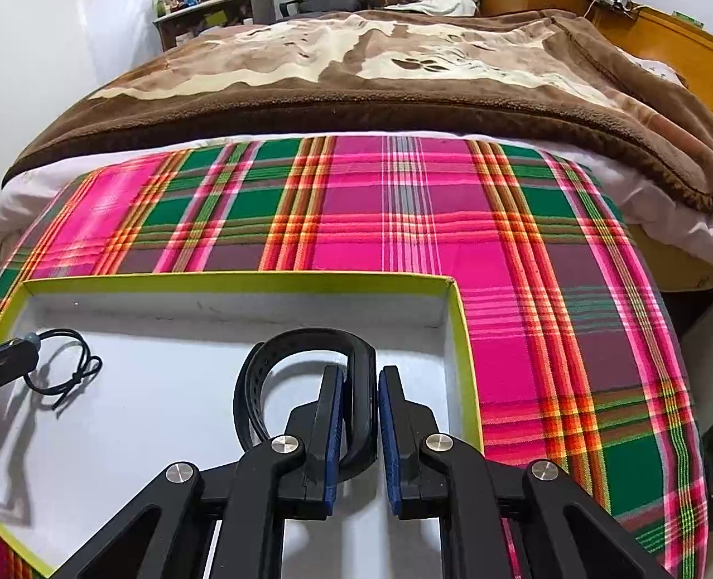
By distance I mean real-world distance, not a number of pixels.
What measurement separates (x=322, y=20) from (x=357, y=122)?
1.26m

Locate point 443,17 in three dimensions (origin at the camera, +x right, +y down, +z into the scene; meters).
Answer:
(0.420, -1.319, 1.235)

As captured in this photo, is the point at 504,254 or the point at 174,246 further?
the point at 174,246

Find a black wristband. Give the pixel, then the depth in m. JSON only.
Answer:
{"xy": [299, 357], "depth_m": 0.152}

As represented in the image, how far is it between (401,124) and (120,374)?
0.37 metres

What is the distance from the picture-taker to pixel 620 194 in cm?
35.7

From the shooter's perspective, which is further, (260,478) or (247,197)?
(247,197)

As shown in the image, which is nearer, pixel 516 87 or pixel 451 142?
pixel 451 142

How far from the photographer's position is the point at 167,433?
128 millimetres

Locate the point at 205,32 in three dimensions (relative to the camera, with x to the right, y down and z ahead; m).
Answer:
(-1.007, -1.713, 1.640)

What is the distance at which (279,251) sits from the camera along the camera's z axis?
0.20m

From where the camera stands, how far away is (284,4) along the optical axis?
1660 millimetres

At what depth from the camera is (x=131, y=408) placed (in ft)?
0.44

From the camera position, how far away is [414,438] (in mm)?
77

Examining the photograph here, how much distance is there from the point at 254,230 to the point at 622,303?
0.23 meters

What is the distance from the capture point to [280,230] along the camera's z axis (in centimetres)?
20.9

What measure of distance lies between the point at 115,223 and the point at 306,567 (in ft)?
0.91

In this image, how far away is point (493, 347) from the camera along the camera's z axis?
151 millimetres
